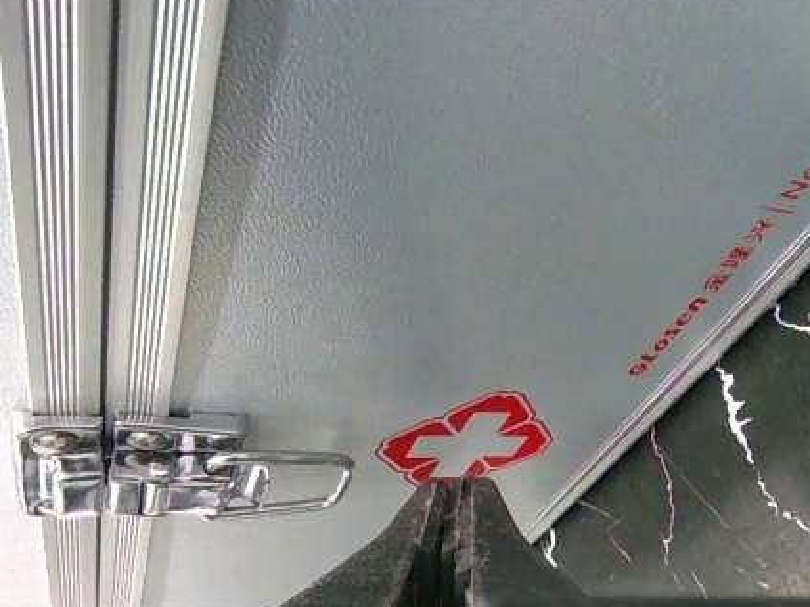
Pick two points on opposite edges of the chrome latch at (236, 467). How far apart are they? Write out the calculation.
Real span ≈ 5.7 cm
Edges: (20, 467), (353, 467)
Span in the image = 353 − 20 = 333 px
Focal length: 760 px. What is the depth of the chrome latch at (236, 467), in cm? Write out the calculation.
Distance = focal length × real span / span in the image = 760 × 5.7 / 333 = 13.0 cm
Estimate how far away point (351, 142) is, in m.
0.09
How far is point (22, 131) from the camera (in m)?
0.08
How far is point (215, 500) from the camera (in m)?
0.14
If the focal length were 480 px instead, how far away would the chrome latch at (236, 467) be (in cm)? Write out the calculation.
Distance = focal length × real span / span in the image = 480 × 5.7 / 333 = 8.2 cm
